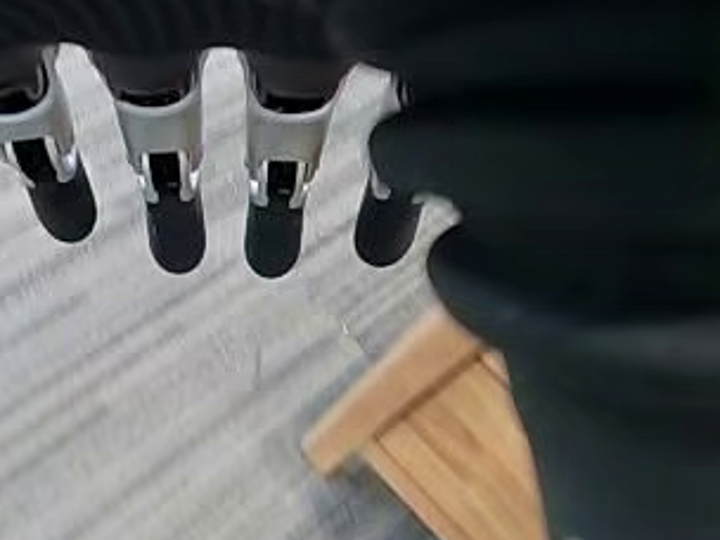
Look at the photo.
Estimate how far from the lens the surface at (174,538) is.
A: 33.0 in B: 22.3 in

B

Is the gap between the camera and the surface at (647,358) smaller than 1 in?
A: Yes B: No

B

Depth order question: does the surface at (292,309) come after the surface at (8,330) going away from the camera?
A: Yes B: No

A

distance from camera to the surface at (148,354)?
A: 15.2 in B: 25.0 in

B

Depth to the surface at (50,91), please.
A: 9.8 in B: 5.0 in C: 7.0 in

B

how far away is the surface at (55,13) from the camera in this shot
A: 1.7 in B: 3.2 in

B

